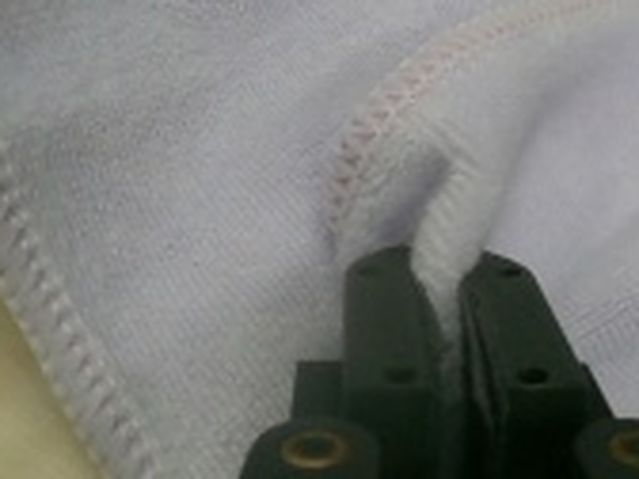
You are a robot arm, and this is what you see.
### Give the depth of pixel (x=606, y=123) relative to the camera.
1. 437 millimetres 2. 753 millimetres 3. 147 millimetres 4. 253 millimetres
3

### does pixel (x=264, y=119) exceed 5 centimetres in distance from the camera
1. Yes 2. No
1

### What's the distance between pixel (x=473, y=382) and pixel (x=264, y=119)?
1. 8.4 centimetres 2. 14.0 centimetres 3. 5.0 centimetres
3

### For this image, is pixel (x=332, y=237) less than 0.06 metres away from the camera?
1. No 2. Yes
1

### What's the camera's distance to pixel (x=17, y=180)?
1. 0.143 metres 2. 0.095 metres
2

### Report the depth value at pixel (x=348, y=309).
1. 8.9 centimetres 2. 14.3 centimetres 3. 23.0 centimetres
1

